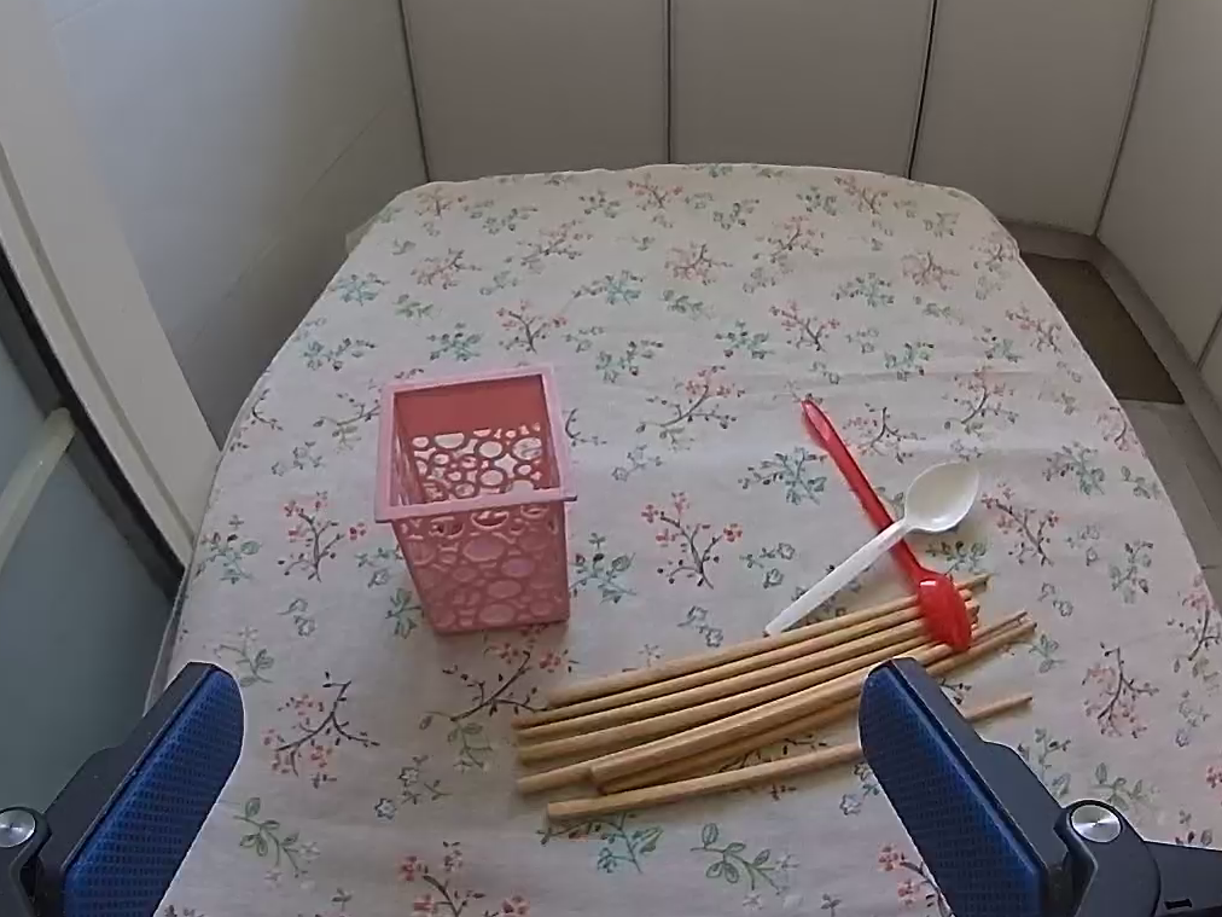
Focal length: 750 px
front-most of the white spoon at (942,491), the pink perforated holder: pink perforated holder
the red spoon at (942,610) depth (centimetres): 32.7
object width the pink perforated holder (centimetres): 7.5
